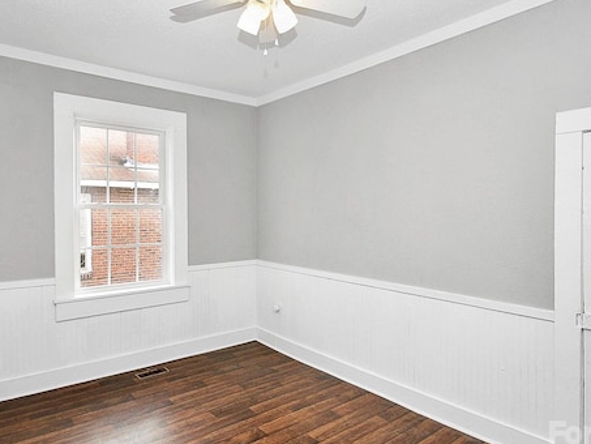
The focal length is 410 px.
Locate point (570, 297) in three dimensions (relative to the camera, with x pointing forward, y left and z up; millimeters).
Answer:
(2490, -1565, -428)

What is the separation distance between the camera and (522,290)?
2710 millimetres

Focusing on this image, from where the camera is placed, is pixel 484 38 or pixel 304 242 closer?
pixel 484 38

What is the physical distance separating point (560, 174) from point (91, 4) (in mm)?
3045

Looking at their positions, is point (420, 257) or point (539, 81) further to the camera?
point (420, 257)

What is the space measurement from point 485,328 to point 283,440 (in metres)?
1.54

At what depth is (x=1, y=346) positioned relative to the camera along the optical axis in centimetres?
317

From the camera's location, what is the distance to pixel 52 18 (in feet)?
8.94

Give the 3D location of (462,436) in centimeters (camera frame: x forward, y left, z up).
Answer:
(288, -111, -144)

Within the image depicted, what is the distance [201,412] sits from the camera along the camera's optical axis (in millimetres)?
3087

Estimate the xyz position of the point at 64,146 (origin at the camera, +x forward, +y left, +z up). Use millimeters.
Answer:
(3432, 1999, 648)

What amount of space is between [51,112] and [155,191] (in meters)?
1.18

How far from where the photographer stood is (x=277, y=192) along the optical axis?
4565 millimetres

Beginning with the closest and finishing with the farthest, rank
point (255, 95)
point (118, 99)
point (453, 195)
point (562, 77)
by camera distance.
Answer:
point (562, 77) < point (453, 195) < point (118, 99) < point (255, 95)

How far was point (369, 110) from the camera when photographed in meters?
3.59

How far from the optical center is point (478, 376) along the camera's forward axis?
290 cm

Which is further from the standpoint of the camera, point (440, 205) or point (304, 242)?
point (304, 242)

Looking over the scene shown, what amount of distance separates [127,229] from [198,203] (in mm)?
790

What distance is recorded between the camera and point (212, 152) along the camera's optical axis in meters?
4.45

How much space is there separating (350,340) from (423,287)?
0.92 meters

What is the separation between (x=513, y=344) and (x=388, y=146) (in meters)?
1.68

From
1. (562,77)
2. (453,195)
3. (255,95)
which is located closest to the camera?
(562,77)

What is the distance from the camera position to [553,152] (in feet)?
8.41
